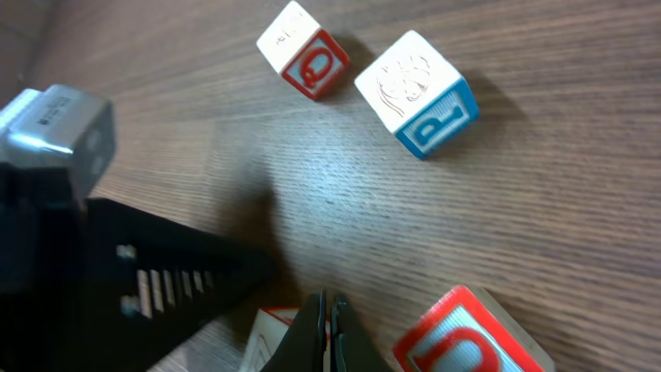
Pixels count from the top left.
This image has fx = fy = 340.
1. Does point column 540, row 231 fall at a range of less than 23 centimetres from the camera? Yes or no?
Yes
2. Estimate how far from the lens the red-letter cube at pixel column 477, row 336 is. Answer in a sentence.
The red-letter cube at pixel column 477, row 336 has a depth from the camera of 8.7 centimetres.
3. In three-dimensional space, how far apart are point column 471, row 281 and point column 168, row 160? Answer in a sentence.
distance from point column 471, row 281 to point column 168, row 160 is roughly 22.0 centimetres
